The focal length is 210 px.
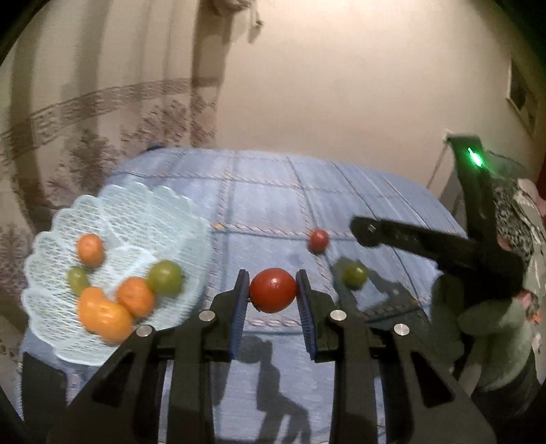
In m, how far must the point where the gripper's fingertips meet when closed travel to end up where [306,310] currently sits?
0.049

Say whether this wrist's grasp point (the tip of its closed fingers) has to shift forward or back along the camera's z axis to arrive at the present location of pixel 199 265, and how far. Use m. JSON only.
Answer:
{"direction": "forward", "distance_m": 0.032}

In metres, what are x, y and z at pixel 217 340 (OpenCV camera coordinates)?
(-0.019, 0.041, 0.066)

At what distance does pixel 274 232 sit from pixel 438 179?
1558mm

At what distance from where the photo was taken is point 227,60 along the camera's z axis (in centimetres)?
78.6

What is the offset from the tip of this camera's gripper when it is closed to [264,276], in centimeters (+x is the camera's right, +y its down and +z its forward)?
(-0.3, -0.7, -1.9)

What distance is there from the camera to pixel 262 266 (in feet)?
0.760

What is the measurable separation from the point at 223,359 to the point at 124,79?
1.831ft

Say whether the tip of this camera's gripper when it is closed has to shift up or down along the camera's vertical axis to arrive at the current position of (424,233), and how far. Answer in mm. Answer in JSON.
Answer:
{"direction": "up", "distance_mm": 29}

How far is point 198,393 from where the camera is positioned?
1.58 inches

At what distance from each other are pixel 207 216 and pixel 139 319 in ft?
0.541

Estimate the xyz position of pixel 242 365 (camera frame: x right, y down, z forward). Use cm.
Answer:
(-2.3, 11.7, 14.4)

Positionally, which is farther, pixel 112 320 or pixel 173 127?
pixel 173 127

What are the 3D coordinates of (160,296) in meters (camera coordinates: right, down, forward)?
(-0.099, 0.064, 0.162)

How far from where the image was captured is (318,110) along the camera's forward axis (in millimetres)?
955

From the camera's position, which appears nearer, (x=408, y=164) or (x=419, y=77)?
(x=419, y=77)

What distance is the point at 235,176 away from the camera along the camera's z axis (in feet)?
1.209

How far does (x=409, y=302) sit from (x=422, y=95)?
130.0 centimetres

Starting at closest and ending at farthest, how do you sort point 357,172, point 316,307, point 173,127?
point 316,307
point 357,172
point 173,127

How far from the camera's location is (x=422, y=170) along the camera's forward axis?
3.722 ft

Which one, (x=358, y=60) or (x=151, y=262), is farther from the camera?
(x=358, y=60)

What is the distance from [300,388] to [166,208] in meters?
0.230

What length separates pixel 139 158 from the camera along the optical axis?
14.99 inches

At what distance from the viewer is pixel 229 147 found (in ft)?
3.520

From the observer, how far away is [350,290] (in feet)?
0.736

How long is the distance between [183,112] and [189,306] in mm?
646

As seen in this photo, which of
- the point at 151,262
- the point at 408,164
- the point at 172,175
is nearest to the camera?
the point at 151,262
